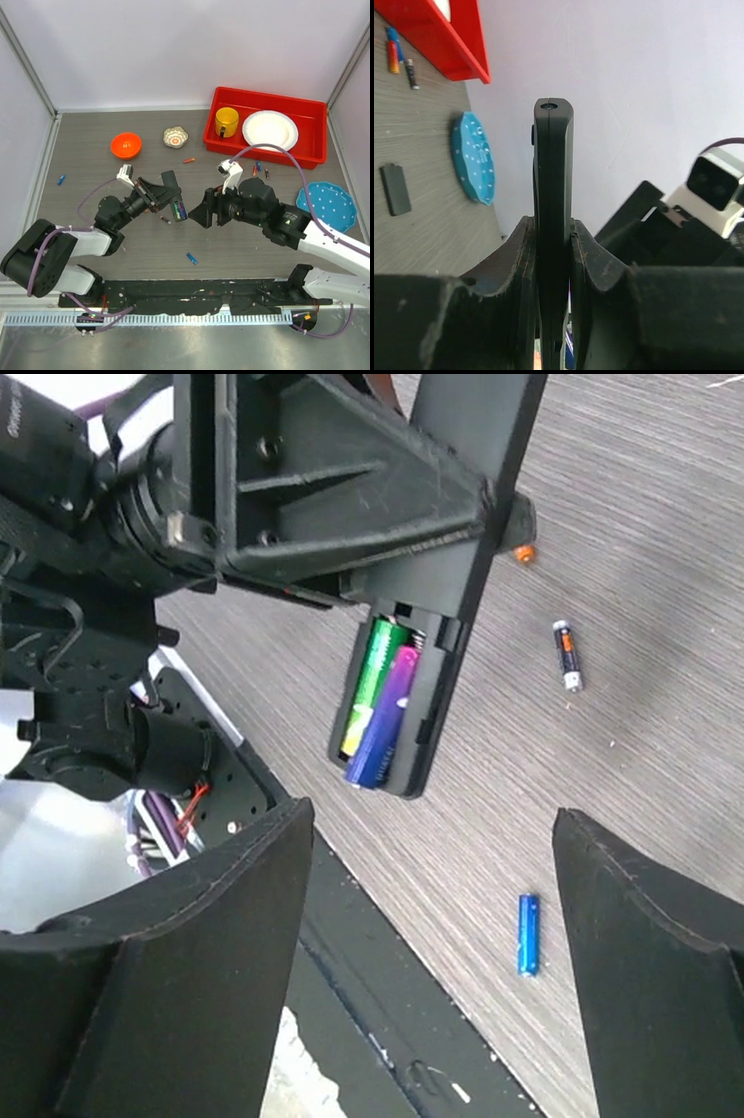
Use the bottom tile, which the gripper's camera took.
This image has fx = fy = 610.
The horizontal offset in the image from the tool tip to the black-and-orange battery at [564, 655] is 7.1 centimeters right.
Relative to the jaws, the side-to-side position of the purple battery at [391, 708] is 1.2 centimeters left.
From the hand's current position, the blue battery at [526, 935] is to the right.
